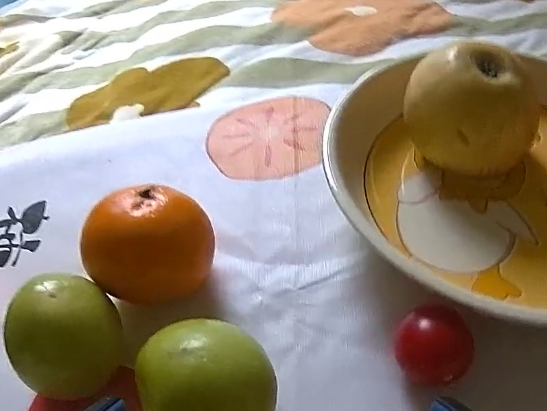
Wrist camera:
What gripper opening do I need for the mandarin at (x=147, y=238)? 2.4 inches
For my depth test, please say which of the green apple at (x=204, y=379) and the bowl is the farther object. The bowl
